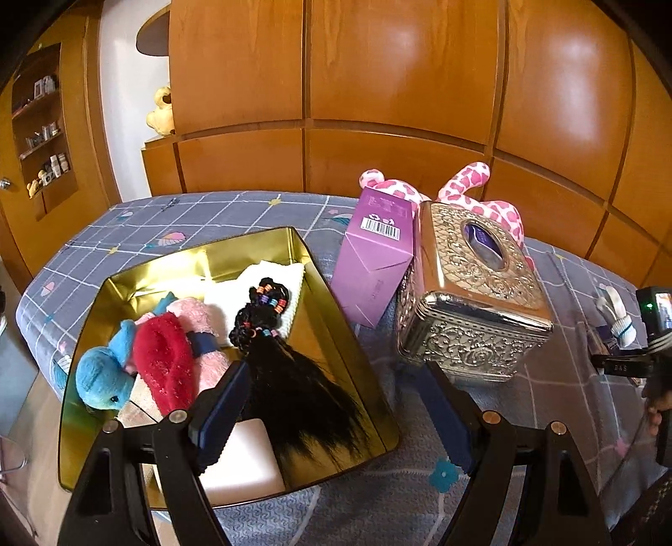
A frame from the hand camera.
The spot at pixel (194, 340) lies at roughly 19.2 cm from the camera.
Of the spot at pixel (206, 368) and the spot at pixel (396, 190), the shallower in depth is the spot at pixel (206, 368).
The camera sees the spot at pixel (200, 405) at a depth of 7.5 cm.
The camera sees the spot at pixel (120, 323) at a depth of 25.8 cm.
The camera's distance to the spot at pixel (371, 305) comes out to 24.5 cm.
